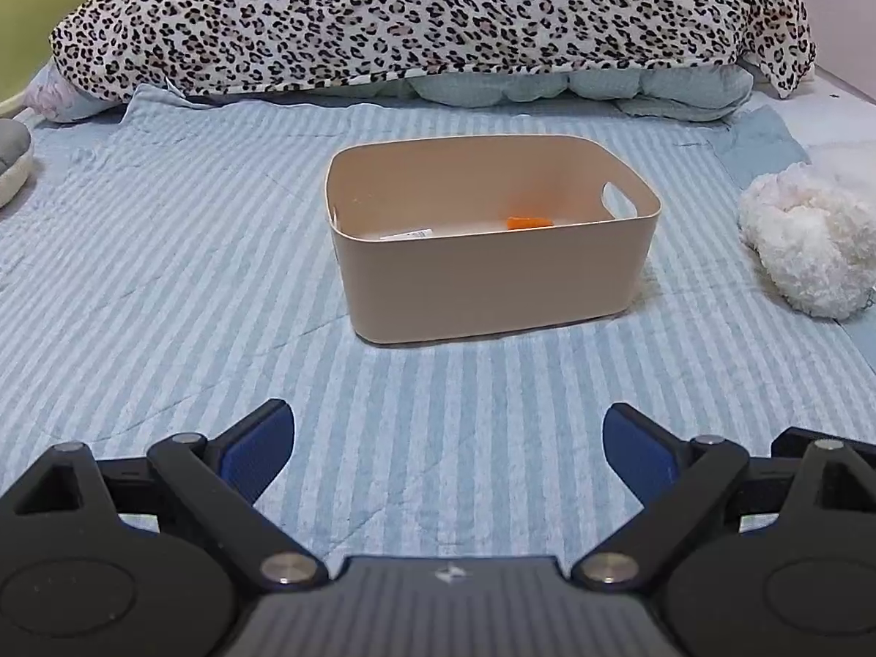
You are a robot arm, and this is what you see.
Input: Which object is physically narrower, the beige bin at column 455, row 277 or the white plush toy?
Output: white plush toy
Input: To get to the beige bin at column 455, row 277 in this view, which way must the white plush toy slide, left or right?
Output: left
